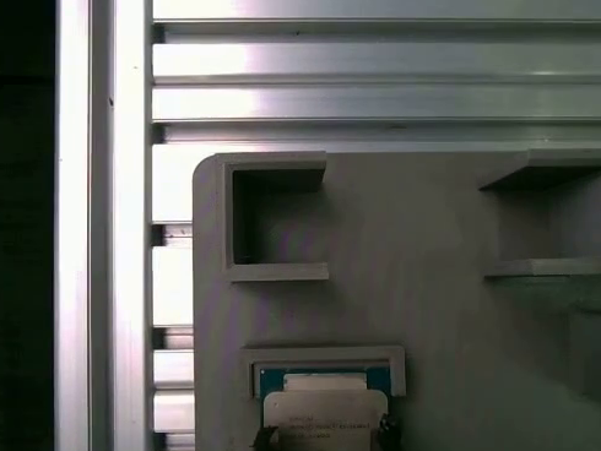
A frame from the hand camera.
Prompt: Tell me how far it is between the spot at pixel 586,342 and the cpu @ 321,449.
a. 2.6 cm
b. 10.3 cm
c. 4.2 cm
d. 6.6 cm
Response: b.

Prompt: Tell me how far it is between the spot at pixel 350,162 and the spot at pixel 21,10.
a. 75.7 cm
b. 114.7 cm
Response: b.

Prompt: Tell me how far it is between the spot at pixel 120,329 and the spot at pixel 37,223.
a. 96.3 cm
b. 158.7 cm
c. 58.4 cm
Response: a.

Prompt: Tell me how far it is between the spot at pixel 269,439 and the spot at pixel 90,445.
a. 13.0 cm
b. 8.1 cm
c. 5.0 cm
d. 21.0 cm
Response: b.

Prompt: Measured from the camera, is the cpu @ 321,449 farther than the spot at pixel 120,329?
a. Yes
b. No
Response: b.

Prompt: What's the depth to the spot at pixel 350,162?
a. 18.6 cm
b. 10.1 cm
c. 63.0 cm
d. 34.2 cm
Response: a.

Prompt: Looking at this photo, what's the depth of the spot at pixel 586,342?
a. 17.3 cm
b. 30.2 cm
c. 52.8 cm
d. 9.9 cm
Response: a.

